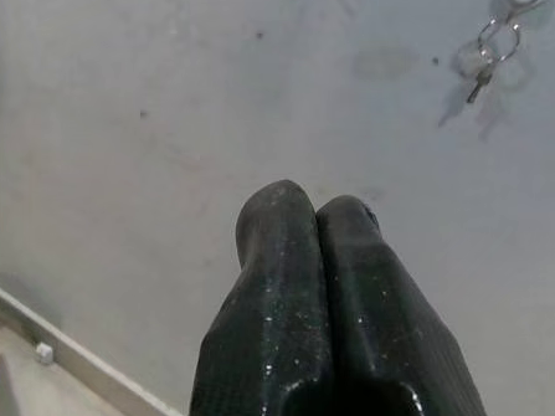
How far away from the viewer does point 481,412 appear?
2.43 inches

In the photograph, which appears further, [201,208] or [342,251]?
[201,208]

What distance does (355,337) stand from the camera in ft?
0.198

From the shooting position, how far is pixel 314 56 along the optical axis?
67.4cm

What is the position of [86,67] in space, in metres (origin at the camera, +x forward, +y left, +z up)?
(0.875, 0.332, 0.243)

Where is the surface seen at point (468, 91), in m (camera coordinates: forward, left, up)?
(0.591, -0.225, 0.137)

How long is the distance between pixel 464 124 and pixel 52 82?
0.717 metres

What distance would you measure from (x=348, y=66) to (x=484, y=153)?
20.3cm

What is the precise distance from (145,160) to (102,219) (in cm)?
15.9

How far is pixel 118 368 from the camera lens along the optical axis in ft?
3.397

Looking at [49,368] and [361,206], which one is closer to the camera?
[361,206]

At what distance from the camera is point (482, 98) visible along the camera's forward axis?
58.5 cm

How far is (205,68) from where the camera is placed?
2.572 ft

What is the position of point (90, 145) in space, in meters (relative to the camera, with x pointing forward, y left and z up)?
(0.911, 0.339, 0.112)

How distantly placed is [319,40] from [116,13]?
373mm

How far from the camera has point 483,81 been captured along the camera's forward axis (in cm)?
58.0

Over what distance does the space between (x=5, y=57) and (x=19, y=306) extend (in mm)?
543

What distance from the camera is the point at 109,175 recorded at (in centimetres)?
90.7

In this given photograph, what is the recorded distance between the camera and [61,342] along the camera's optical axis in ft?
3.569

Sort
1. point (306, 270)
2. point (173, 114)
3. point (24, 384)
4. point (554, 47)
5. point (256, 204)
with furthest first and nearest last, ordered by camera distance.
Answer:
1. point (24, 384)
2. point (173, 114)
3. point (554, 47)
4. point (256, 204)
5. point (306, 270)

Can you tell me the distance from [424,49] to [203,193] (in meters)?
0.414

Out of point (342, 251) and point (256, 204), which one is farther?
point (256, 204)

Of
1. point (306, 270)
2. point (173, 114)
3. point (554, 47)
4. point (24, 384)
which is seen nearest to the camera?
point (306, 270)
